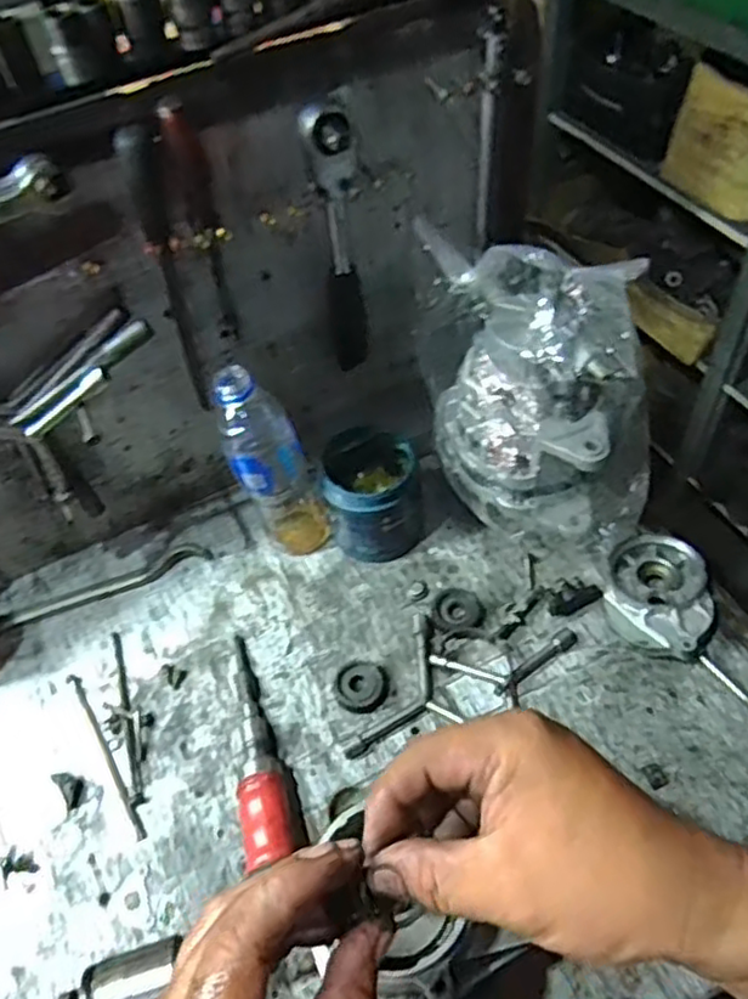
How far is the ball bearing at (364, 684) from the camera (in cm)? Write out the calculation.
Edge pixels: (333, 687), (389, 687)
Physical size across the line of sight ≈ 4.9 cm
Size in the image = 389 − 333 = 56 px
Focal length ≈ 770 px
Depth = focal length × physical size / size in the image = 770 × 4.9 / 56 = 67.4 cm
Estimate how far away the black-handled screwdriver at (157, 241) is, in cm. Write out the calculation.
Edge pixels: (130, 123), (202, 408)
Physical size across the line of sight ≈ 22.7 cm
Size in the image = √((202 − 130)² + (408 − 123)²) = 294 px
Depth = focal length × physical size / size in the image = 770 × 22.7 / 294 = 59.5 cm
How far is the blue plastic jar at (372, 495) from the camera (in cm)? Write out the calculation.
Edge pixels: (370, 426), (370, 563)
Physical size across the line of sight ≈ 12.8 cm
Size in the image = 563 − 426 = 137 px
Depth = focal length × physical size / size in the image = 770 × 12.8 / 137 = 71.9 cm
